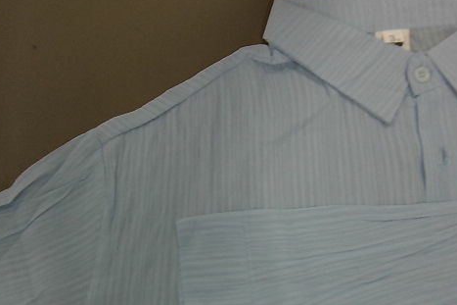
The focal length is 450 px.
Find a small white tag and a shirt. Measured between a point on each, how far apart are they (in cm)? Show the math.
Small white tag: at (394, 36), depth ≈ 35.4 cm
Shirt: at (332, 169), depth ≈ 33.4 cm
Difference in the image plane ≈ 11.9 cm
Depth difference = 35.4 - 33.4 = 2.0 cm
Total distance = √(difference in the image plane² + depth difference²) = √(11.9² + 2.0²) = 12.1 cm
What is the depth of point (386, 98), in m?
0.341
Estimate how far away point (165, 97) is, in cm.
36.5
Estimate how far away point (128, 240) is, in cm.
33.8
